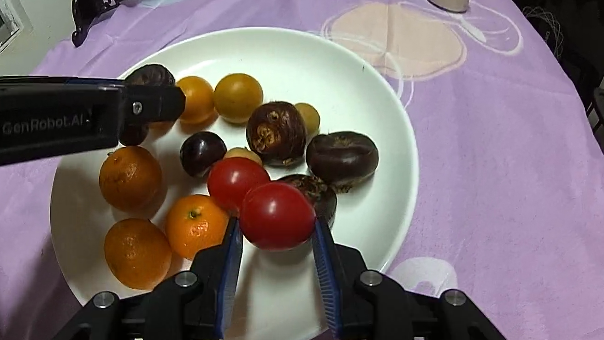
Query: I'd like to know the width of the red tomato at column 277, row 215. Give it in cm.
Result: 3.1 cm
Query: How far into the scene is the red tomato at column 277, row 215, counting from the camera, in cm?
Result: 10.8 cm
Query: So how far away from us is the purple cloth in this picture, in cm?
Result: 13.9 cm
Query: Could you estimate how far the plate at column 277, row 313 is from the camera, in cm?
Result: 12.6 cm
